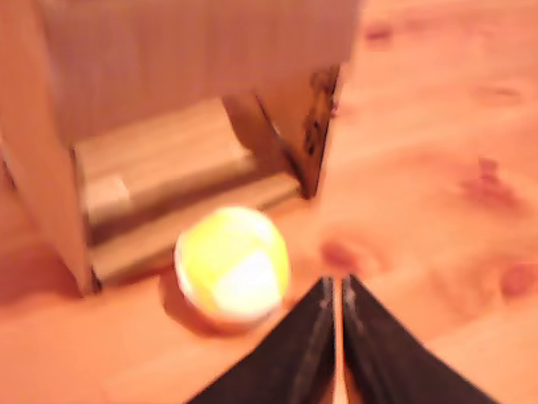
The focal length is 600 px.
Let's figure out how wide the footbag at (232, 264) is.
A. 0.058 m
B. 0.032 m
A.

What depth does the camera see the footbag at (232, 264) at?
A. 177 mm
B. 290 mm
B.

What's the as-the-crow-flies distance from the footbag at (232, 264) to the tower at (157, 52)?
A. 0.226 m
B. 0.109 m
B.

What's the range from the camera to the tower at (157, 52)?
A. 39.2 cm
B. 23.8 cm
B.

